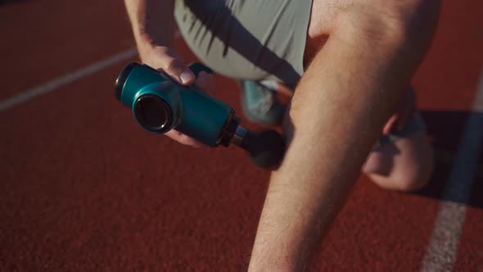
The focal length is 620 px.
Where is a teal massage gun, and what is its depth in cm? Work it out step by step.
Location: (191, 113)
Opposite edges: (118, 79), (282, 156)
Span in pixels = sqrt((282 - 118)^2 + (156 - 79)^2) = 181 px
Real span: about 21.0 cm
Distance from the camera = focal length * real span / span in pixels = 620 * 21.0 / 181 = 71.9 cm
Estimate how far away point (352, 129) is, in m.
0.680
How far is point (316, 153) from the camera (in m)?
0.679
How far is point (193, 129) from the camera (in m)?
0.739
